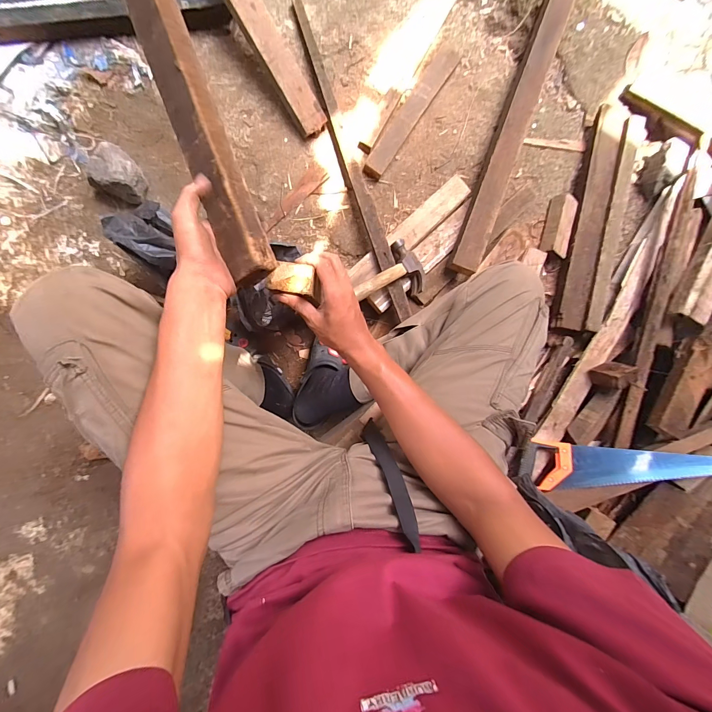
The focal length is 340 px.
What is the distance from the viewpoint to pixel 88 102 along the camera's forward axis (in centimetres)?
72.1

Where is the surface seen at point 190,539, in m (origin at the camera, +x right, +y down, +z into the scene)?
(-0.144, 0.159, 0.290)

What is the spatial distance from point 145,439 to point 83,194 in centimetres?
72.6

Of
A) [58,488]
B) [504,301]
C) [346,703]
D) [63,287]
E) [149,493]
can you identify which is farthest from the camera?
[58,488]

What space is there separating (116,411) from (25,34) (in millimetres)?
907

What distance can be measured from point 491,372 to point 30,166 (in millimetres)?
1008

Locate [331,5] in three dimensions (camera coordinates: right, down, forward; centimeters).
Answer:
(-5.8, -81.4, 77.8)

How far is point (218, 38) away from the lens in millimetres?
742

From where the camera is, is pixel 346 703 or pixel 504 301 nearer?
pixel 346 703

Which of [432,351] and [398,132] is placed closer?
[432,351]

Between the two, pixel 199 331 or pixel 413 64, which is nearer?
pixel 199 331

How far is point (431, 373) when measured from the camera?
0.502 meters

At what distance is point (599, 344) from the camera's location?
82.8 cm

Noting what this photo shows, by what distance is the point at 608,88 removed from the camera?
2.878ft

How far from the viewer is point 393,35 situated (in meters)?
0.798

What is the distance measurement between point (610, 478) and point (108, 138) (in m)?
1.345

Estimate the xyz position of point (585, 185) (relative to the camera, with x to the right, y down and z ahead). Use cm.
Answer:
(57.3, -42.5, 83.6)

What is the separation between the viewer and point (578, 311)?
829mm

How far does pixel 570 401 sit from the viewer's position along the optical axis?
0.830 m

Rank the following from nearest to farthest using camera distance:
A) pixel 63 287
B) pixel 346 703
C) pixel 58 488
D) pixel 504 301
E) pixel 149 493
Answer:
pixel 346 703 < pixel 149 493 < pixel 63 287 < pixel 504 301 < pixel 58 488

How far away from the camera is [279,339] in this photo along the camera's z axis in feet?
2.613

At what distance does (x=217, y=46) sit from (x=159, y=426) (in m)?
0.877

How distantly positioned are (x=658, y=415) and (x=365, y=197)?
0.816 metres
